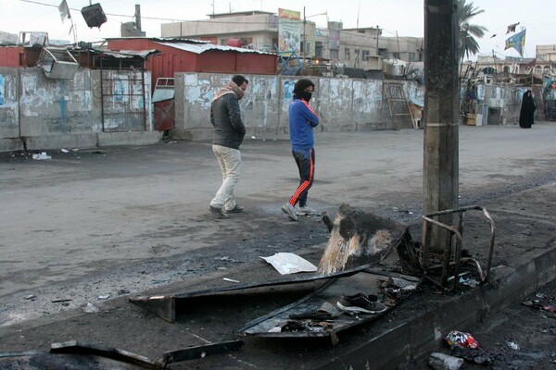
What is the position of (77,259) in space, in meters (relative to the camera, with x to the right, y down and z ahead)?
(-1.89, 0.70, 6.04)

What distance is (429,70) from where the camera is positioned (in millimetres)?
5367

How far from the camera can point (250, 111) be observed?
860 inches

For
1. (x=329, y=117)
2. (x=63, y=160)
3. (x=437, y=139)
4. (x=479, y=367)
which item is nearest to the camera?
(x=479, y=367)

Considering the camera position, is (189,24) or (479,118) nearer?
(479,118)

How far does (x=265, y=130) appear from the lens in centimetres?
2234

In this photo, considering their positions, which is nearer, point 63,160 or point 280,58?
point 63,160

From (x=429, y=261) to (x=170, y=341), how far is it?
8.34 feet

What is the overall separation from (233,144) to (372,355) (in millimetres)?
4713

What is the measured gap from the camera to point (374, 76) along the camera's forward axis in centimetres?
3294

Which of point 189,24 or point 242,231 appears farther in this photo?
point 189,24

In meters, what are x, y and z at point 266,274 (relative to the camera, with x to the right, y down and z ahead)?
(-0.10, 0.74, 5.33)

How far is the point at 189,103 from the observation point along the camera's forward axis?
19.6 m

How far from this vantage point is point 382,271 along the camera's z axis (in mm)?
5262

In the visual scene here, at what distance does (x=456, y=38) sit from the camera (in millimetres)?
5316

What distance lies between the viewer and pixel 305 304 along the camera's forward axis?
4.33m

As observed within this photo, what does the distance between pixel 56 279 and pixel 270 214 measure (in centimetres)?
363

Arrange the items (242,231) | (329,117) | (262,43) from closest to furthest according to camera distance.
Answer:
1. (242,231)
2. (329,117)
3. (262,43)

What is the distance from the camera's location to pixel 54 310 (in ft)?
15.1

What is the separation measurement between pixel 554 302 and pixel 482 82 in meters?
33.3

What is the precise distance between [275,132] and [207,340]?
19170 millimetres

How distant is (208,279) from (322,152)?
12.4 meters

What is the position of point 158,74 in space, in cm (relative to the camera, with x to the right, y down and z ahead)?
(-425, -395, 2289)
